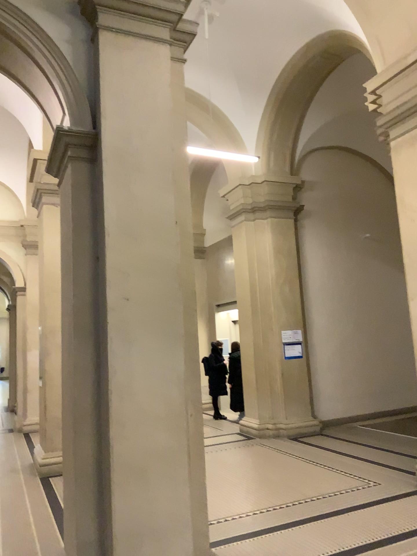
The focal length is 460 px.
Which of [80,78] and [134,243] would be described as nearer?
[134,243]

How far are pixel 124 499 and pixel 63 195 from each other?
215cm

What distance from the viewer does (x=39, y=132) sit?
12.6 ft

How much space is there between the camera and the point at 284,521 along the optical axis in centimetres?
417

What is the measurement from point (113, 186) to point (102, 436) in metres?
1.63

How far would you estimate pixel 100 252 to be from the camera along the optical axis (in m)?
3.09

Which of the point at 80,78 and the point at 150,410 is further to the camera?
the point at 80,78

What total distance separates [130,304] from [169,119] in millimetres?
1433

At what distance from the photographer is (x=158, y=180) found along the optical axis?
3281 mm

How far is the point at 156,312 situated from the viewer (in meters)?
3.12

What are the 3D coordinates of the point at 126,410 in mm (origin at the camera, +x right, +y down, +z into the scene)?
(-517, 878, 2928)

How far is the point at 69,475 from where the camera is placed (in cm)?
300

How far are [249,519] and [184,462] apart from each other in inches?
64.8

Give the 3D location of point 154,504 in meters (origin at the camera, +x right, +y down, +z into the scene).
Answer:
(-0.34, 1.46, 2.91)

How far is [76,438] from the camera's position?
118 inches

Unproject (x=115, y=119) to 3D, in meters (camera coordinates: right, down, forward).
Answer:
(-0.64, -1.06, 3.21)

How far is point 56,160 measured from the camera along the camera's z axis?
136 inches

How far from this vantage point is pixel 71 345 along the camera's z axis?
315cm

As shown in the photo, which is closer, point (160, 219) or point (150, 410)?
point (150, 410)

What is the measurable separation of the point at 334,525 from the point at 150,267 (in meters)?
2.86

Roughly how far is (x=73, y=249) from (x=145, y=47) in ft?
5.17
